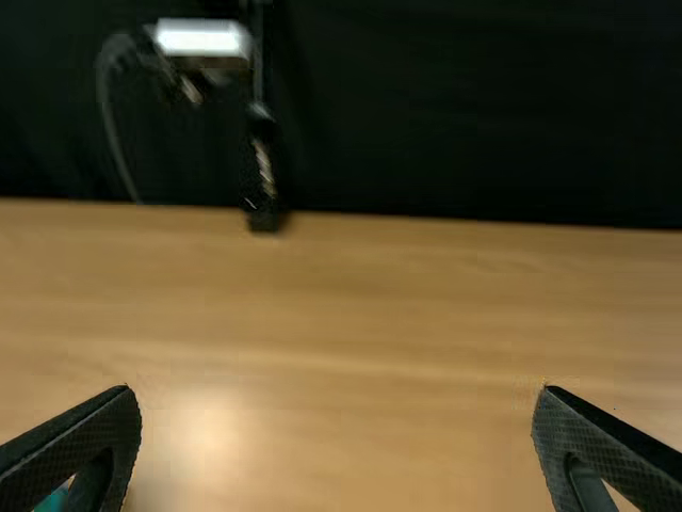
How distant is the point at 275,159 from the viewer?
60.4 cm

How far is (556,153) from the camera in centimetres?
54.1

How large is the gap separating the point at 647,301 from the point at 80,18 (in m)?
0.76

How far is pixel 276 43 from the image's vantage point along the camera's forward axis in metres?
0.51

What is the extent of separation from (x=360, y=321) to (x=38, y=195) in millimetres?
637

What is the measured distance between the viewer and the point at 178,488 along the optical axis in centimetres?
36.5

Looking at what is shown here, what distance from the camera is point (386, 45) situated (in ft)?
1.60

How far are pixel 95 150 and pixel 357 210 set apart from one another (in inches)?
16.51

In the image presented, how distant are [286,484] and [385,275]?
26.0cm

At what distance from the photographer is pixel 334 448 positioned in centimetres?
37.9

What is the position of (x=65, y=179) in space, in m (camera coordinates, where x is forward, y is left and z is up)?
(0.692, 0.454, 0.132)

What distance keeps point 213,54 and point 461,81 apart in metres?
0.30

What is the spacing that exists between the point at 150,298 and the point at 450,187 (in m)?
0.43

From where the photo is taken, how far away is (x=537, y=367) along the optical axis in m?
0.42

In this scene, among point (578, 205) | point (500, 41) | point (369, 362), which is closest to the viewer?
point (369, 362)

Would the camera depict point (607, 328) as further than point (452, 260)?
No

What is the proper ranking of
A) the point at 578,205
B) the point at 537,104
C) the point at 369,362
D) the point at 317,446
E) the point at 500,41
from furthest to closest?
the point at 578,205, the point at 537,104, the point at 500,41, the point at 369,362, the point at 317,446

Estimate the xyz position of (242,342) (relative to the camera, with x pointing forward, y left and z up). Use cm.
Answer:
(46.7, 10.4, -9.6)

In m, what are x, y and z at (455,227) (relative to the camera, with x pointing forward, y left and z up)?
(0.571, -0.167, 0.042)

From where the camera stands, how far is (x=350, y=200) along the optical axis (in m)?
0.64

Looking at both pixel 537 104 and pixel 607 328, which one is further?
pixel 537 104

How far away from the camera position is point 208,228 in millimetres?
610

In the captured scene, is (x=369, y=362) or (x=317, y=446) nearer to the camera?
(x=317, y=446)
